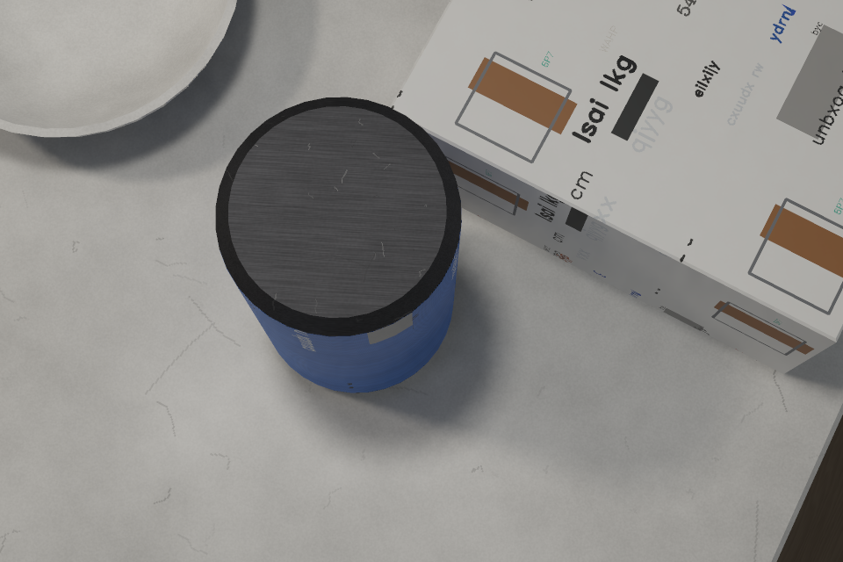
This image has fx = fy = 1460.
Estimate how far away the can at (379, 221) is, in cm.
38.6
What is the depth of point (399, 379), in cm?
48.6
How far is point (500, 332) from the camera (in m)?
0.502
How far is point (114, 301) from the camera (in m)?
0.505
